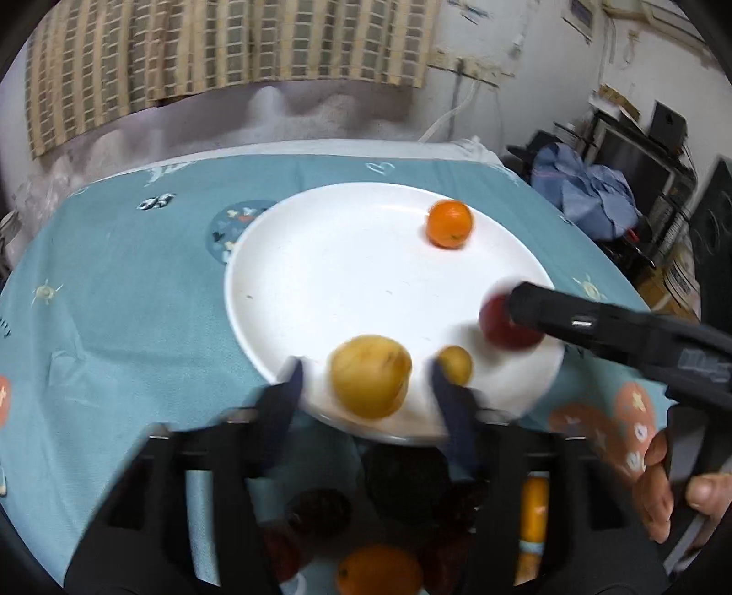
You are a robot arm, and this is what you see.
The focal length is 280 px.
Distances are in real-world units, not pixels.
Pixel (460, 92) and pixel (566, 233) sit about 85 cm from each other.
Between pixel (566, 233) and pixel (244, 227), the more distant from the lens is pixel (566, 233).
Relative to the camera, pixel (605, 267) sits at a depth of 28 cm.
